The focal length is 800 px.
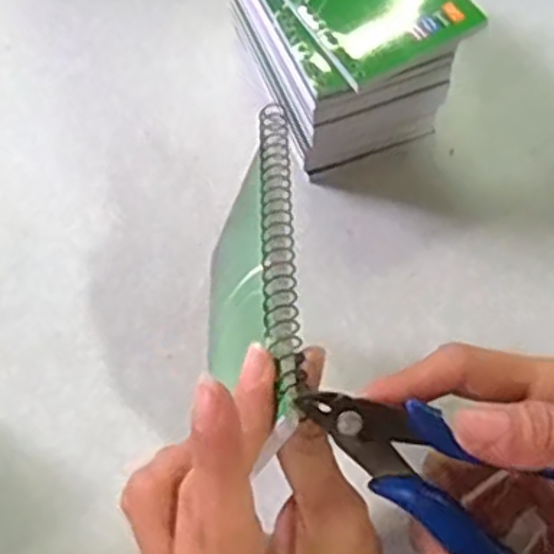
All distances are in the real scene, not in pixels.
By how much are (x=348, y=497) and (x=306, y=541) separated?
20 mm

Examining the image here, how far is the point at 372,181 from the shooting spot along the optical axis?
17.61 inches

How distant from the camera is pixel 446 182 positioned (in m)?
0.45

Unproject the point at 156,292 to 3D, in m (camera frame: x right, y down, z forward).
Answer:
(-0.063, 0.007, 0.425)

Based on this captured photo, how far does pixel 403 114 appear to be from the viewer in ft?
1.39

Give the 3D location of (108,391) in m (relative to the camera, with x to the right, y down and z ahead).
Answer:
(-0.082, 0.055, 0.405)

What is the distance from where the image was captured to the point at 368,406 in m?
0.26

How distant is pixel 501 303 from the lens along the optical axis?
0.41 m

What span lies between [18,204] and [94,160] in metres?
0.05

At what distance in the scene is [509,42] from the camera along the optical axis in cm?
48.9

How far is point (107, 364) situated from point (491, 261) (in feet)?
0.67

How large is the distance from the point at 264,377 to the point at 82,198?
0.24m

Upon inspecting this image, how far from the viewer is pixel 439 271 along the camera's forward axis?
0.42 meters

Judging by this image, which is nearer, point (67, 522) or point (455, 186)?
point (67, 522)

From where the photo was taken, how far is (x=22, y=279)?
0.44 metres

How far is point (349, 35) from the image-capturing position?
0.40 meters

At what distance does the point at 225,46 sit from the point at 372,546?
0.33 meters

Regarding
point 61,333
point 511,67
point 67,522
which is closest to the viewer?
point 67,522

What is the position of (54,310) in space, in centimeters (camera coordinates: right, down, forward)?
(-11.5, 1.7, 42.5)

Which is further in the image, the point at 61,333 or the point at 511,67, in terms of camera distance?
the point at 511,67

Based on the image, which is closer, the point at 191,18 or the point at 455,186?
the point at 455,186

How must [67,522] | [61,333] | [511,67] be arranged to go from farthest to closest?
[511,67] → [61,333] → [67,522]

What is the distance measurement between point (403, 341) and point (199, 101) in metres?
0.19
